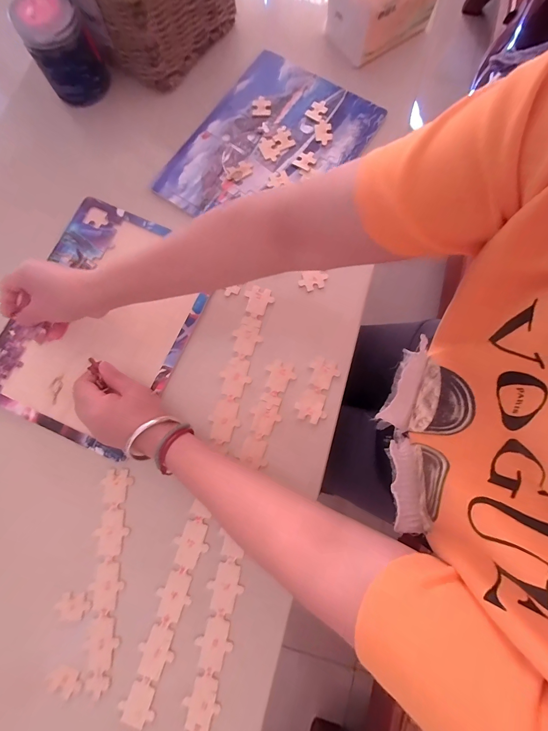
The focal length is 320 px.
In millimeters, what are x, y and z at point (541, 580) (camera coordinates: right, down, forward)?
(128, 102, 153)

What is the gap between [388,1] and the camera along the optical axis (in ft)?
1.411

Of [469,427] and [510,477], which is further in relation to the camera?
[469,427]

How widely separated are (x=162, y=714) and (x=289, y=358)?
399 millimetres

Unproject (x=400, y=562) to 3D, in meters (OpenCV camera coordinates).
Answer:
(0.083, 0.129, 0.211)

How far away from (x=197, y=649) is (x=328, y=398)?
0.307 metres

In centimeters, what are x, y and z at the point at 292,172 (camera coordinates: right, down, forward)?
(2.5, -26.9, 44.9)

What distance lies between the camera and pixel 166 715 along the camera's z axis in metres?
0.330

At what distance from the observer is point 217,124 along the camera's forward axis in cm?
47.3

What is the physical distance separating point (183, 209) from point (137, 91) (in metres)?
0.275

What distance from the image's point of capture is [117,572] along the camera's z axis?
1.173 feet

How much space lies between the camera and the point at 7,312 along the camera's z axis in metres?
0.368

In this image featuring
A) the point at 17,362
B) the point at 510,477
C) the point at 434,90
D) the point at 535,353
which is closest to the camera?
the point at 535,353

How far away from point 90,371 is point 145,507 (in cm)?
16.7

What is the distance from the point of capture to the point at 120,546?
0.363 metres

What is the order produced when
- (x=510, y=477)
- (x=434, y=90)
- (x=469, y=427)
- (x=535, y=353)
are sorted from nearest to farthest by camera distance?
(x=535, y=353) → (x=510, y=477) → (x=469, y=427) → (x=434, y=90)

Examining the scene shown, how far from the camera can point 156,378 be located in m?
0.392

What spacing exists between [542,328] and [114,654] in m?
0.483

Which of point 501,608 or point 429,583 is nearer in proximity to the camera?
point 501,608

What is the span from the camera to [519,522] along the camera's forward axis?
0.185 metres

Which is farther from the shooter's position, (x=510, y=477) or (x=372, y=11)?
(x=372, y=11)

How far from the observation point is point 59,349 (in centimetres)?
40.8

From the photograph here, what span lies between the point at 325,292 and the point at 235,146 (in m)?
0.254
